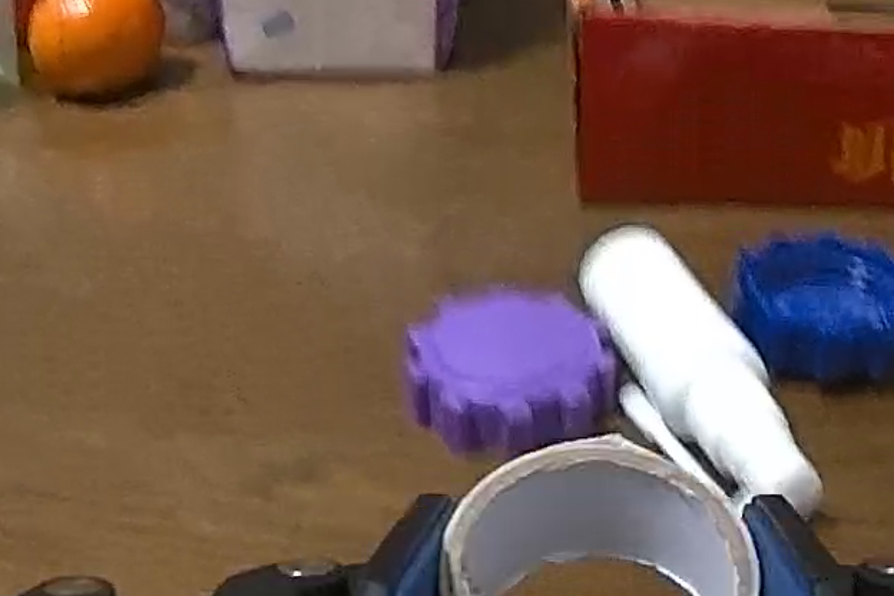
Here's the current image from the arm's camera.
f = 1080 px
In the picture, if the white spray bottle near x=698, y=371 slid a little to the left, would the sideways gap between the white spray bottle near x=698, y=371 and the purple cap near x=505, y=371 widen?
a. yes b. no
b
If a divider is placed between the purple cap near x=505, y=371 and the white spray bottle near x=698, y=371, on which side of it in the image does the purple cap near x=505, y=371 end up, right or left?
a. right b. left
b
